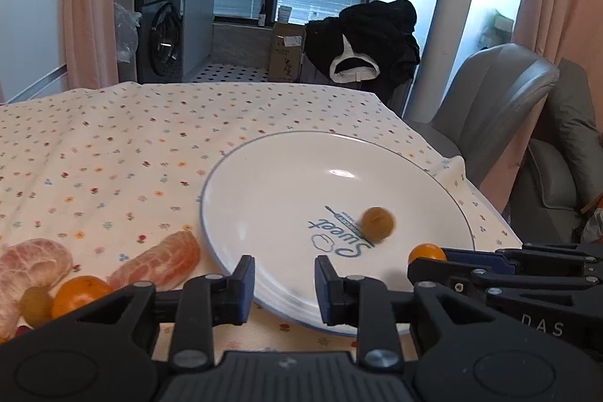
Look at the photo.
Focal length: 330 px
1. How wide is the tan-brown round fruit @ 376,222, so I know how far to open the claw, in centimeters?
2.7 cm.
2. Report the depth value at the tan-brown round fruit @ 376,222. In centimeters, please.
24.4 cm.
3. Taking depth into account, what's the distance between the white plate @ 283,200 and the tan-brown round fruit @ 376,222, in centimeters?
7.8 cm.
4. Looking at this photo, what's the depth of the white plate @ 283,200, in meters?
0.272 m.
